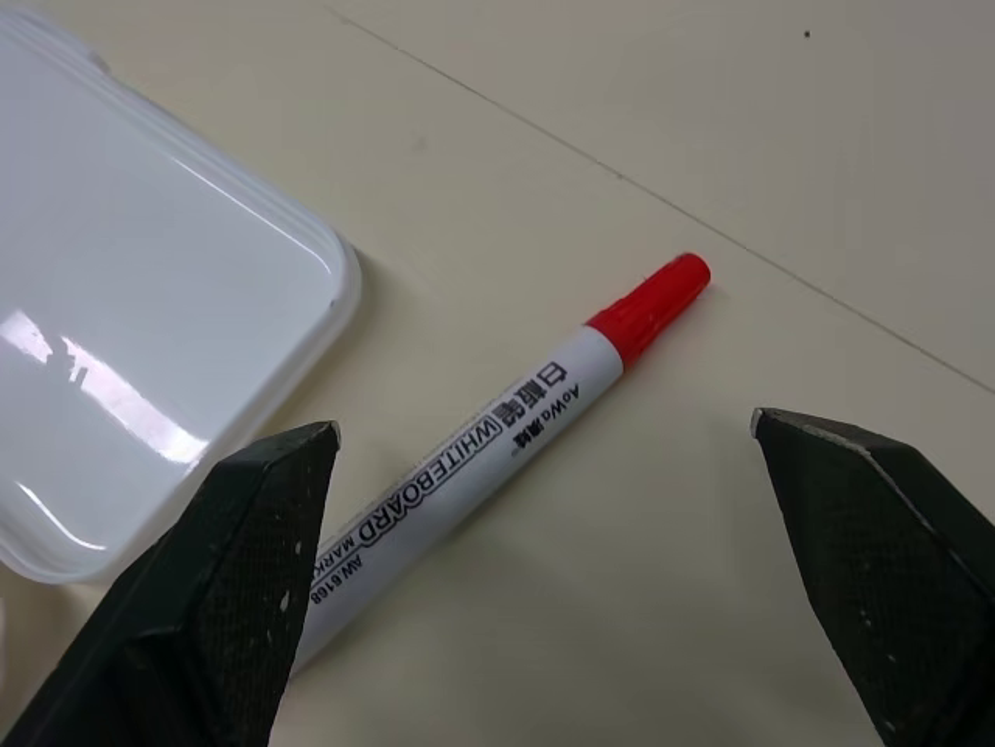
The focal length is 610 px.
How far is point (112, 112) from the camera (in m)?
0.167
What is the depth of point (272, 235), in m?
0.149
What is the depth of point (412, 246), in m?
0.147
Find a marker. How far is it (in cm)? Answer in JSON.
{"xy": [509, 431], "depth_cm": 11.6}
